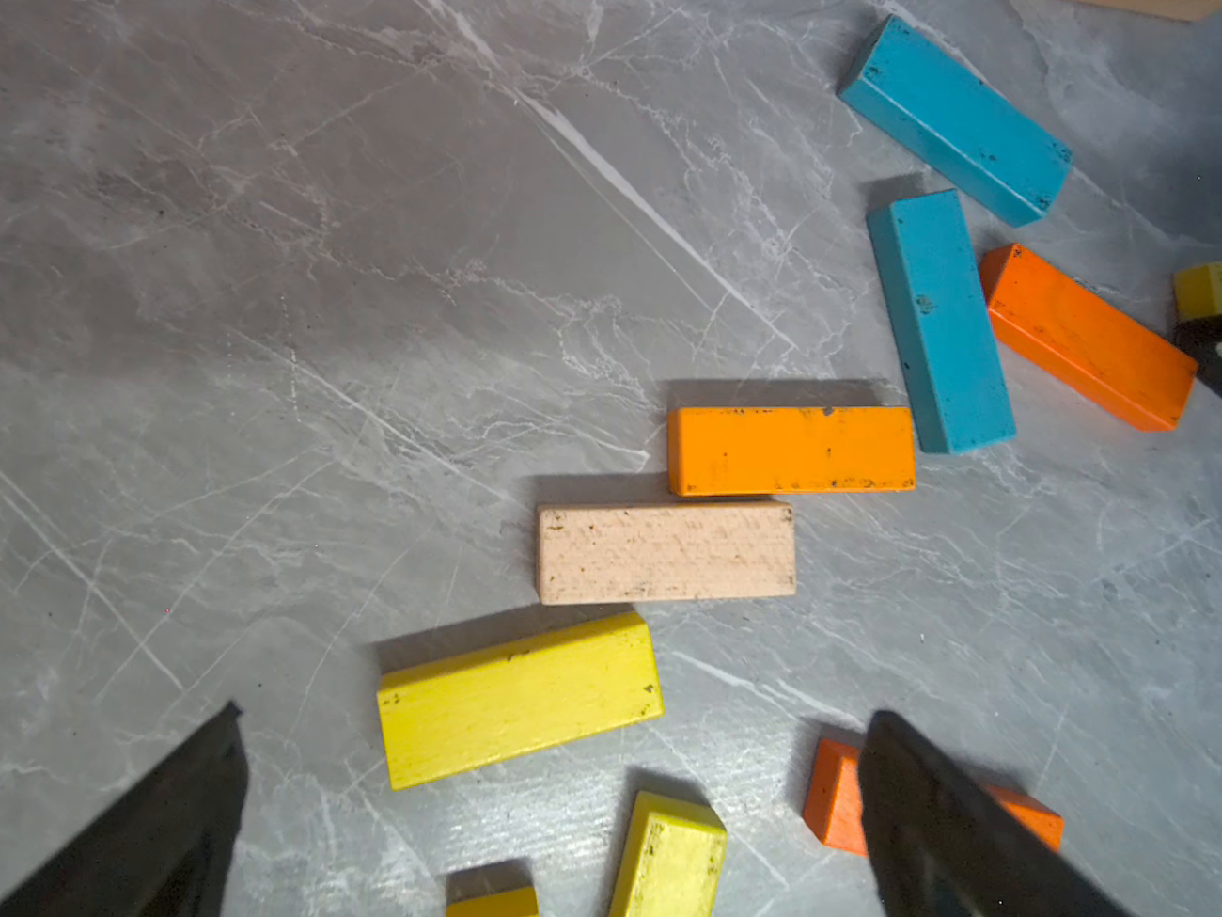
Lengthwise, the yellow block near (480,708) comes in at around 3.4 inches.
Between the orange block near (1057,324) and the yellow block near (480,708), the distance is 9.7 inches.
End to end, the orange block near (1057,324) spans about 3.7 inches.
